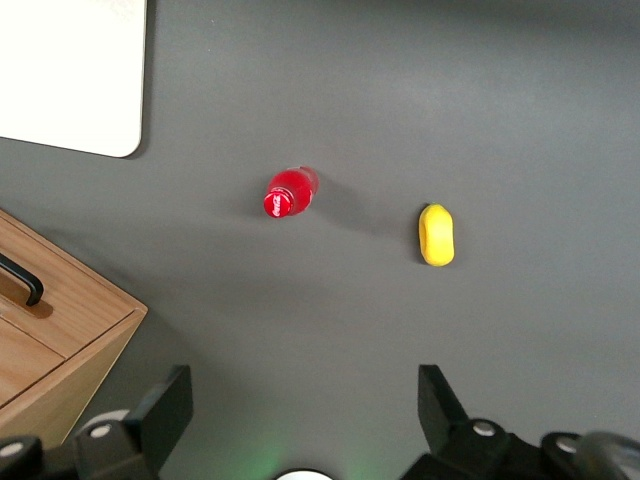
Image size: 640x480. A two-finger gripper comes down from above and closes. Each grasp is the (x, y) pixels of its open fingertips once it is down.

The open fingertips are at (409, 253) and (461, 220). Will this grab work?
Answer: Yes

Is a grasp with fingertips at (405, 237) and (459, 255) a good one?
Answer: Yes

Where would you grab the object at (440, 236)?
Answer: [[411, 234], [456, 231]]

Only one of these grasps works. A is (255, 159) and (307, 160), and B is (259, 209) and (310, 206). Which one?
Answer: B

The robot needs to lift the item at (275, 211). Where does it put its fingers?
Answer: [[268, 175], [307, 215]]

